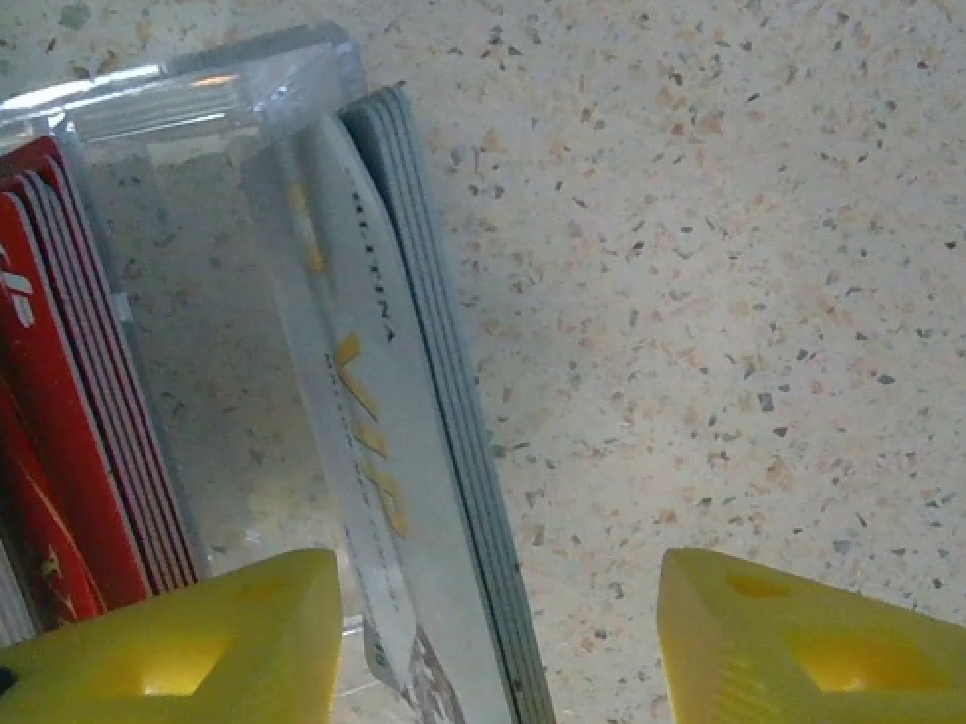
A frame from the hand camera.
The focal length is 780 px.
end effector tip to the silver VIP cards located at column 388, row 471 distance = 1.9 cm
